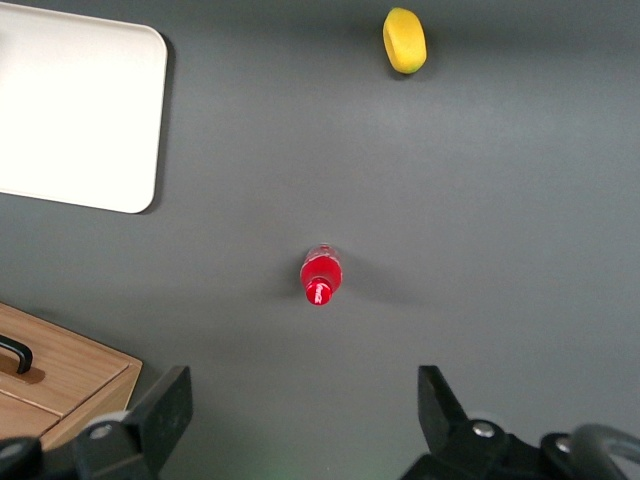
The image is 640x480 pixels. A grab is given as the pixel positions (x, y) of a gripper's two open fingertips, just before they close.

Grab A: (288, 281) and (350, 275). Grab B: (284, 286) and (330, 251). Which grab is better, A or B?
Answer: A

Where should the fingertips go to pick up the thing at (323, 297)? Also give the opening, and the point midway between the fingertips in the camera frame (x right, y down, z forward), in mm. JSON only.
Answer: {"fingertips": [[288, 291], [350, 272]], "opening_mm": 74, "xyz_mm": [-6, 47, 437]}

